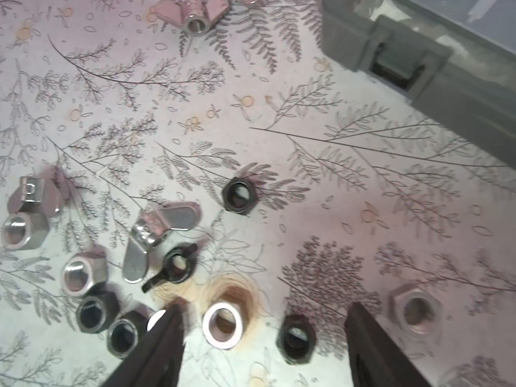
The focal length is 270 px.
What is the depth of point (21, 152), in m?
0.208
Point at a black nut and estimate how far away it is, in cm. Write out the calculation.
Location: (295, 341)
Opposite edges: (278, 335), (314, 344)
Size in pixels = sqrt((314 - 278)^2 + (344 - 335)^2) = 37 px
Physical size: about 2.0 cm
Depth = focal length * physical size / size in pixels = 270 * 2.0 / 37 = 14.6 cm
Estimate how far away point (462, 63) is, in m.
0.174
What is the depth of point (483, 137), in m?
0.153
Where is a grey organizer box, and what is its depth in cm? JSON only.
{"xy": [504, 27], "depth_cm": 15.8}
